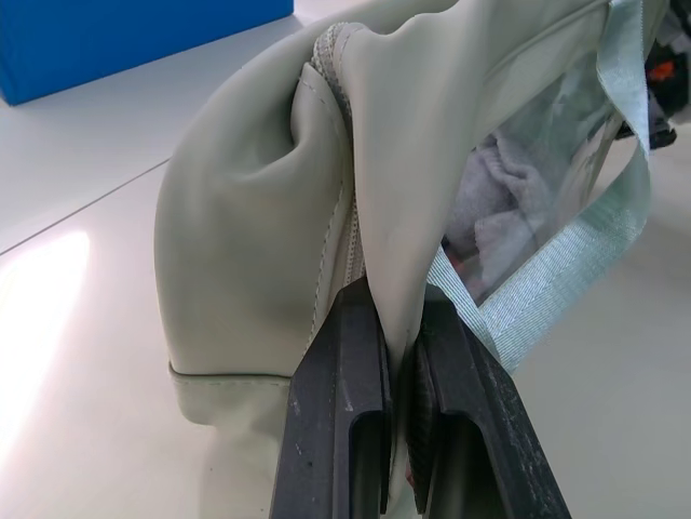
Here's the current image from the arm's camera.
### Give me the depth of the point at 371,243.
Its depth is about 7.4 centimeters.

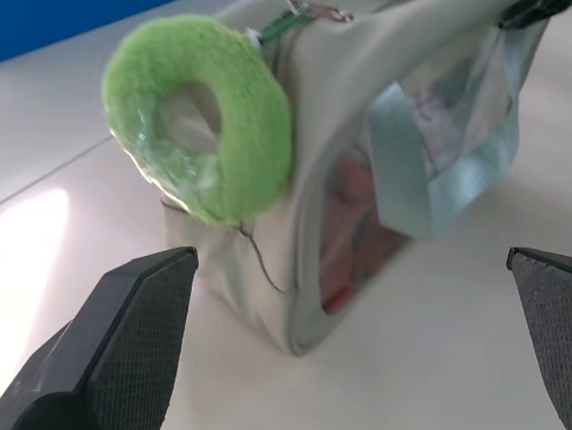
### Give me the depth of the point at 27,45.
Its depth is about 46.4 centimeters.

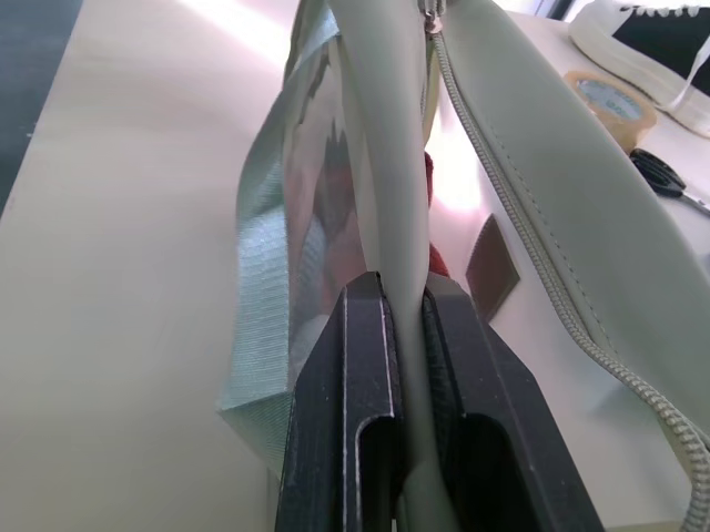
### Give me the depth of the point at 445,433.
Its depth is about 6.1 centimeters.

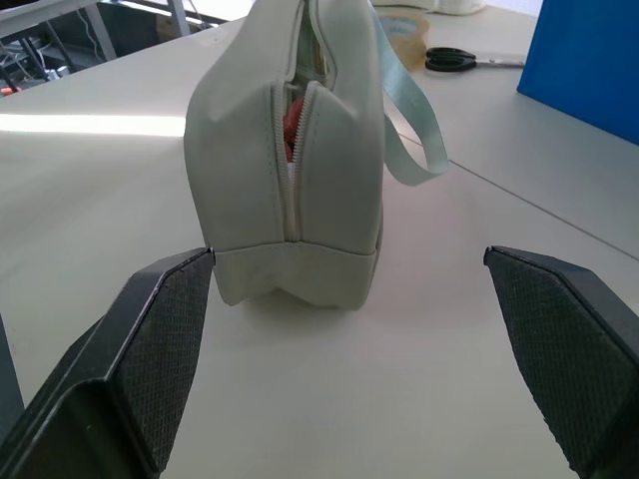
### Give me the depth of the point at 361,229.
Its depth is about 19.4 centimeters.

